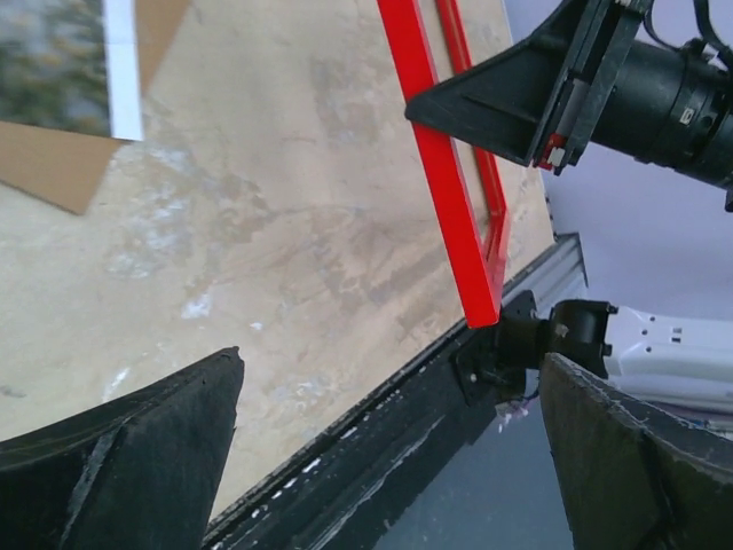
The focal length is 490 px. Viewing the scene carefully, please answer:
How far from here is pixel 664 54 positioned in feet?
0.759

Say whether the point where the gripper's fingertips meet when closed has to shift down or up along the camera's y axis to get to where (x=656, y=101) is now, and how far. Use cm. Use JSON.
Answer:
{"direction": "up", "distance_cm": 11.2}

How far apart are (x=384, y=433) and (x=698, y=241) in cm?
54.6

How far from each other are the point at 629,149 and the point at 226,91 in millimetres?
282

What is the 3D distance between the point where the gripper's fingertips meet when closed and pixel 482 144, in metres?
0.170

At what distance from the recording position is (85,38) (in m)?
0.310

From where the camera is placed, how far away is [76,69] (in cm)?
30.6

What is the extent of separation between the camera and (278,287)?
0.398 m

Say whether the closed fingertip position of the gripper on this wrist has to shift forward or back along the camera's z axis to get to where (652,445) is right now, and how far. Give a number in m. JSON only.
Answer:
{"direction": "back", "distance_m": 0.073}

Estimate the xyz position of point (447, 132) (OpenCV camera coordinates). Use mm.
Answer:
(47, -82, 280)

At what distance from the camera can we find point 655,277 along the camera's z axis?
2.403 feet

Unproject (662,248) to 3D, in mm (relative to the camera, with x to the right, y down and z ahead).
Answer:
(454, -41, 708)

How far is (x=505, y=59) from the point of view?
10.07 inches

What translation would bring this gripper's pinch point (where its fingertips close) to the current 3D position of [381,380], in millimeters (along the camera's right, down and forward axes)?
(8, 76, 322)

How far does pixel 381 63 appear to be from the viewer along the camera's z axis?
1.617 feet

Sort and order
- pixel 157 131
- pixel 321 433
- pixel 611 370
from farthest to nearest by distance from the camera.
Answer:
pixel 611 370 → pixel 321 433 → pixel 157 131

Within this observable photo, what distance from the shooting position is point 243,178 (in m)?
0.382

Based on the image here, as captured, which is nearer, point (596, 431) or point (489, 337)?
point (596, 431)

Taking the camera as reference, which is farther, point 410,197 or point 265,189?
point 410,197

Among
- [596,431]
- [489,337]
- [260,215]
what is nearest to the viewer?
[596,431]

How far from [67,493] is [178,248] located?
0.940 feet

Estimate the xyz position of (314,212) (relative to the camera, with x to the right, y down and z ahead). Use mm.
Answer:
(-43, -53, 426)

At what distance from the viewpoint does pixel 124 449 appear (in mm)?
90

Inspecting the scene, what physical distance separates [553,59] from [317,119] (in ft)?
0.765

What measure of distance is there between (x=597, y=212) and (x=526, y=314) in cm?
23.9

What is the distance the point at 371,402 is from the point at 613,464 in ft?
1.295

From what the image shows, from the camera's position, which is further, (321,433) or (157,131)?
(321,433)
